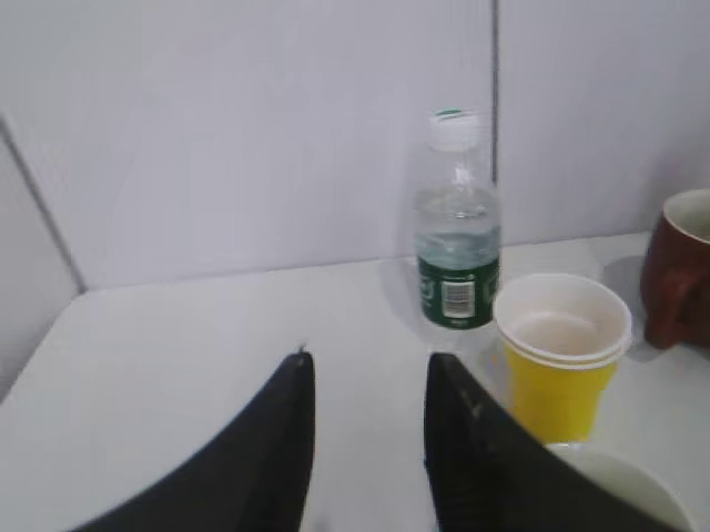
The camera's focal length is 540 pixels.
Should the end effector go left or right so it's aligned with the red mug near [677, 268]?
right
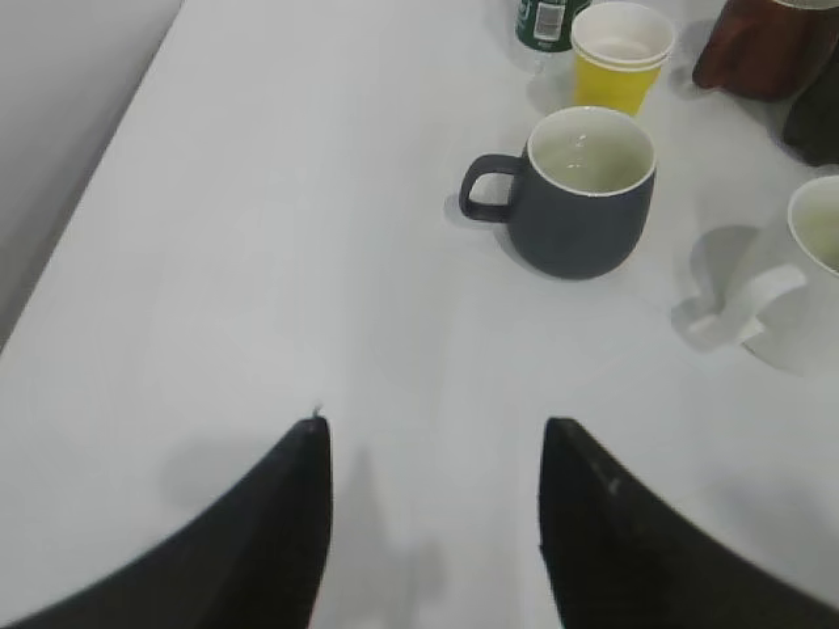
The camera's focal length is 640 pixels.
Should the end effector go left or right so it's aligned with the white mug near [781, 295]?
right
